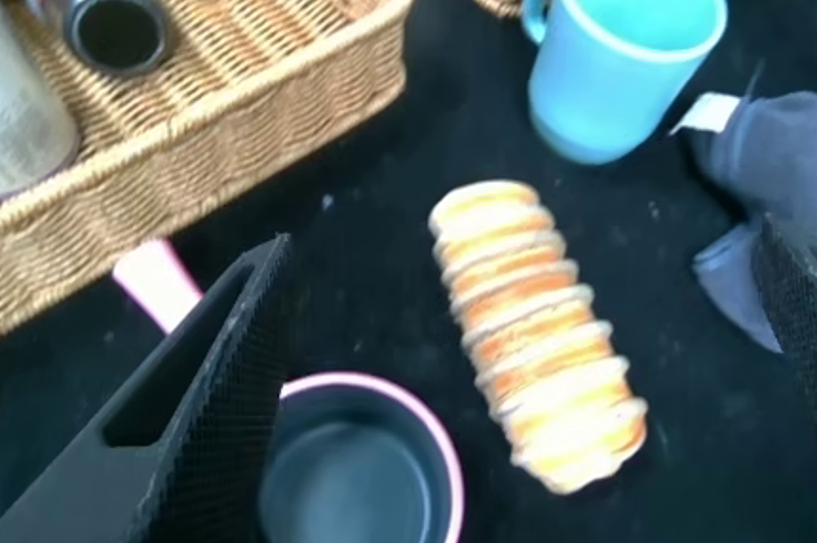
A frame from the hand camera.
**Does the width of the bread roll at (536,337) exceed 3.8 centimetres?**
yes

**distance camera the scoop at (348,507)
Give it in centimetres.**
That's 25.2 centimetres.

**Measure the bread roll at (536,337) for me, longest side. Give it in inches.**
5.6 inches end to end.

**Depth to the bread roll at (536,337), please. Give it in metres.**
Looks like 0.262 metres.

